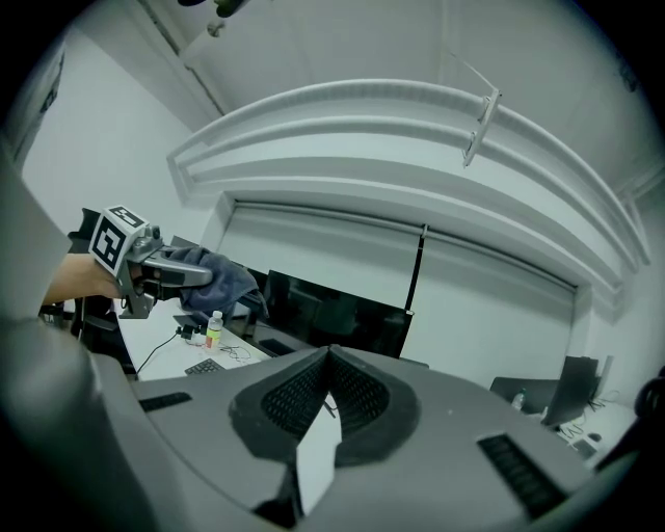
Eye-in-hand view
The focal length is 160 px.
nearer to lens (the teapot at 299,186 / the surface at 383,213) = Not in view
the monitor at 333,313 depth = 23in
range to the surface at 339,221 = 44in
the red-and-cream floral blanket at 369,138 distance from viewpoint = Red-and-cream floral blanket not visible
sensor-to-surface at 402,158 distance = 30in
